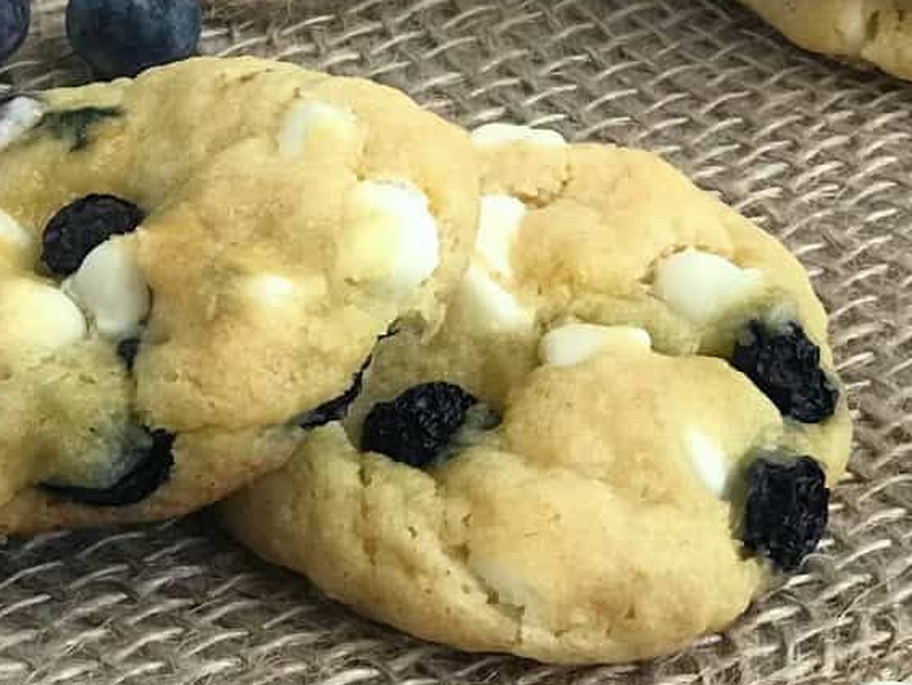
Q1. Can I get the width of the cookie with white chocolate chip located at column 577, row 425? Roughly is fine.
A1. ~5 cm

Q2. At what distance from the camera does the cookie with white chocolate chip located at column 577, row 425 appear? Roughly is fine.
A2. ~38 cm

